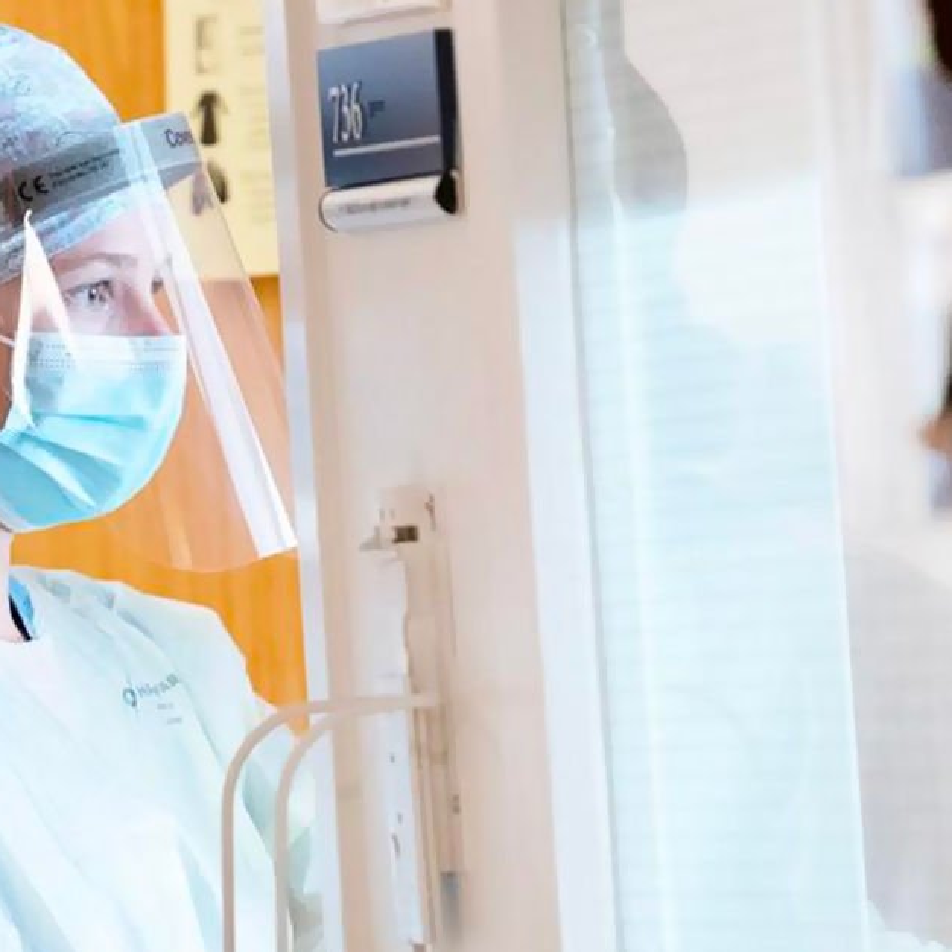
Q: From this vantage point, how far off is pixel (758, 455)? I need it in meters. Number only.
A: 1.22
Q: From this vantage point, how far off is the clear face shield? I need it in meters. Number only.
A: 1.49
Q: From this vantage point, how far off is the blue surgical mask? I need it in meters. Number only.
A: 1.51
